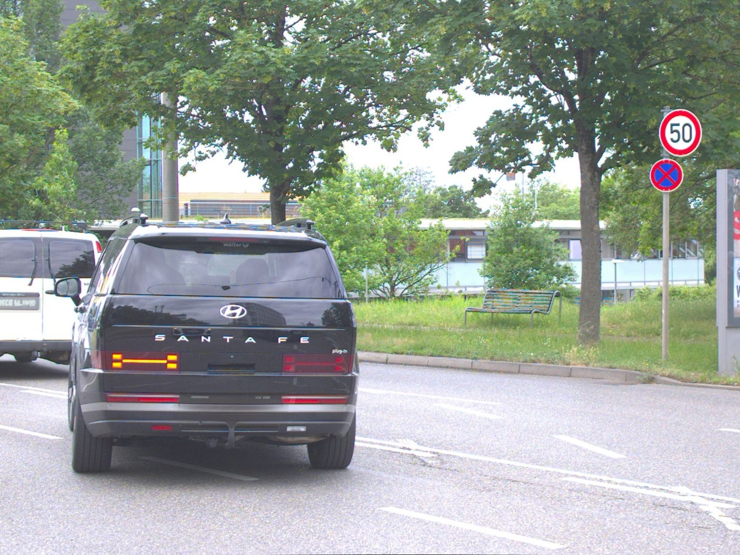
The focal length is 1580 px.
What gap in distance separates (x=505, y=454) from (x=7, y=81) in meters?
30.8

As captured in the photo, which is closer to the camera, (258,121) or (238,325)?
(238,325)

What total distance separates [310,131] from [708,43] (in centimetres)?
783

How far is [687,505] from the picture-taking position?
9.85m

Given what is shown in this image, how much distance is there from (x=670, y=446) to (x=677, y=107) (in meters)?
11.7

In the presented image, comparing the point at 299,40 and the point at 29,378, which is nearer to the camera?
the point at 29,378

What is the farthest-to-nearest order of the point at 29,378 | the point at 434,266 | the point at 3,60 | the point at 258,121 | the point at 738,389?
the point at 434,266 > the point at 3,60 > the point at 258,121 > the point at 29,378 > the point at 738,389

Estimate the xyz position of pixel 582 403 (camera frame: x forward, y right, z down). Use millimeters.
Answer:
(17080, 2290, 1348)

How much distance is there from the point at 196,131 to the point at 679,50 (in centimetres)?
932

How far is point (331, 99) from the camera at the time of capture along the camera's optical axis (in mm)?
27325

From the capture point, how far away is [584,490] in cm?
1054

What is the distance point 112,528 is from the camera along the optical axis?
8.64 metres

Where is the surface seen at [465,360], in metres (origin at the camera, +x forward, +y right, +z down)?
(22.82, 1.37, 1.18)

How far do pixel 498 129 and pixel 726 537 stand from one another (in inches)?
636

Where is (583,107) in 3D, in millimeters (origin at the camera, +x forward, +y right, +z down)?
(23067, 3113, -2465)

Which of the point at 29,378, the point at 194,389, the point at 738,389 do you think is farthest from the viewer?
the point at 29,378

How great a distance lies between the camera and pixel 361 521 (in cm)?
906

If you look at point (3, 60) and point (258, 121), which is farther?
point (3, 60)

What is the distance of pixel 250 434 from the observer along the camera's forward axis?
947 cm

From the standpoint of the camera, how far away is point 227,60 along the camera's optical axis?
89.1ft

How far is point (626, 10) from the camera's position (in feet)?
70.0

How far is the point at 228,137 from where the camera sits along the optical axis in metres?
29.6

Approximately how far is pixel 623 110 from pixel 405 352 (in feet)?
16.3
